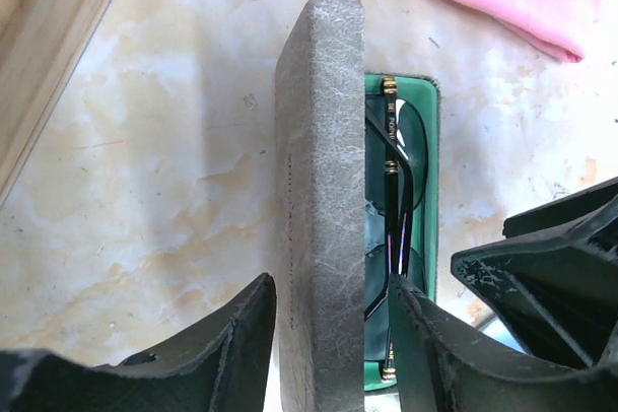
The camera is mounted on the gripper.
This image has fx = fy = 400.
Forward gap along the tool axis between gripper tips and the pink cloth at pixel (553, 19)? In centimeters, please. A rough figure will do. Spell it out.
fourteen centimetres

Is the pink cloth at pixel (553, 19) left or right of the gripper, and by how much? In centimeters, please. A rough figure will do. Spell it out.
twelve centimetres to the right

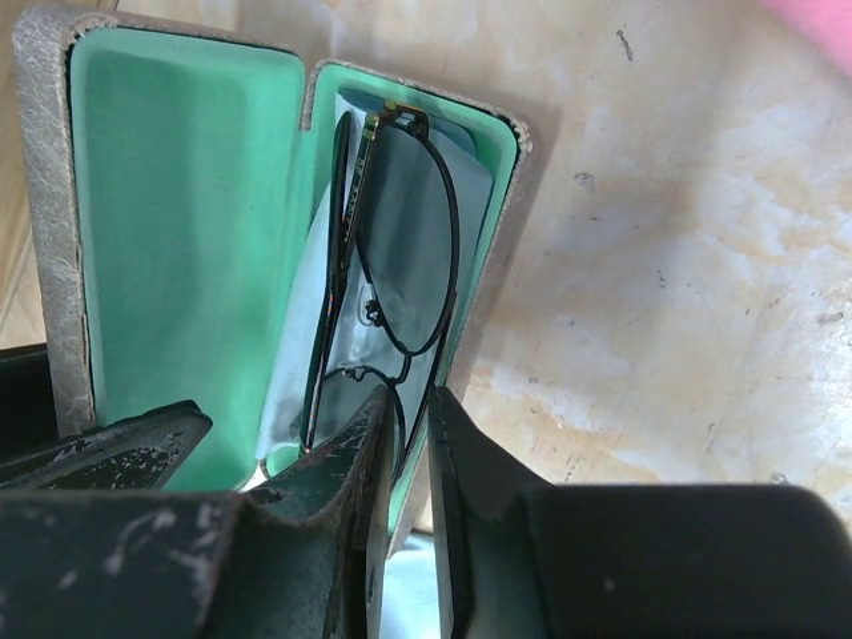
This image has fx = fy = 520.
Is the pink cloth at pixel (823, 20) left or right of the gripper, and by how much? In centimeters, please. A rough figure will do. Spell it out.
seven centimetres to the right

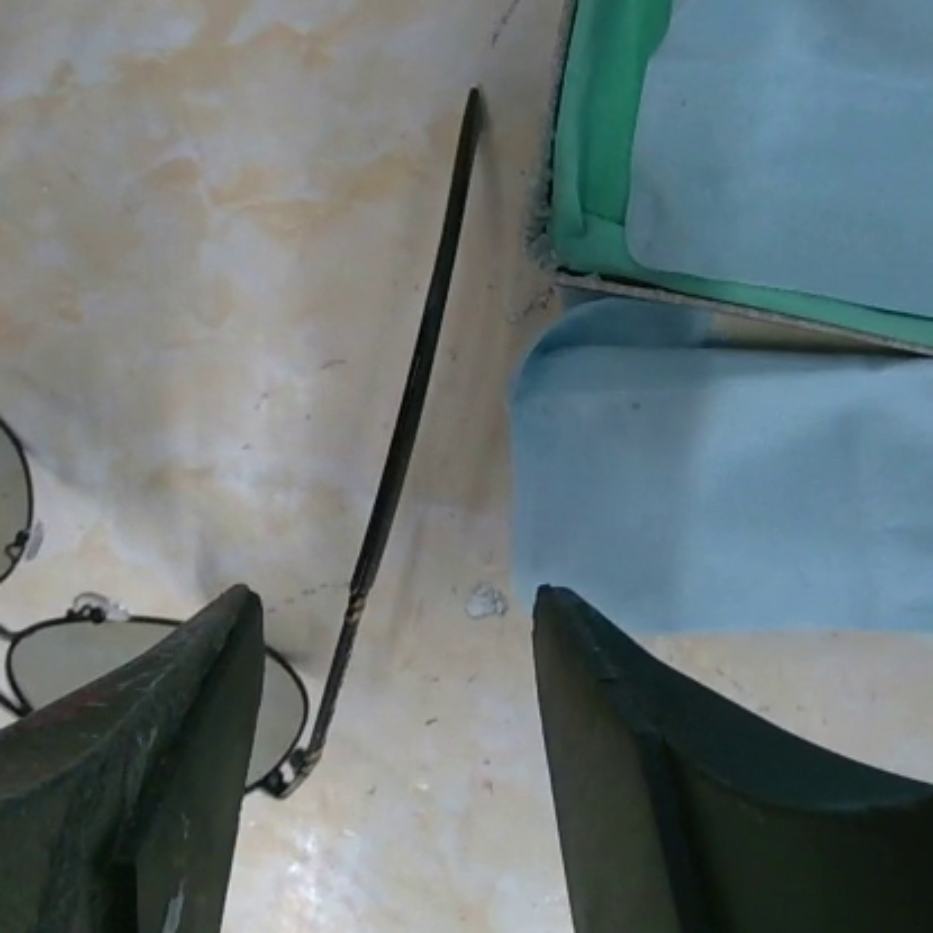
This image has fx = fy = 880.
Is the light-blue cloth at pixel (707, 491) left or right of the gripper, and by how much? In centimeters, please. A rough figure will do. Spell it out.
five centimetres to the right

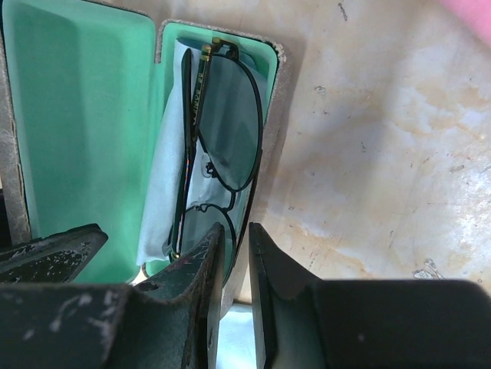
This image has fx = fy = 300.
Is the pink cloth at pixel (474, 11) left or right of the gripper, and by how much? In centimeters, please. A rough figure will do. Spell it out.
seven centimetres to the right

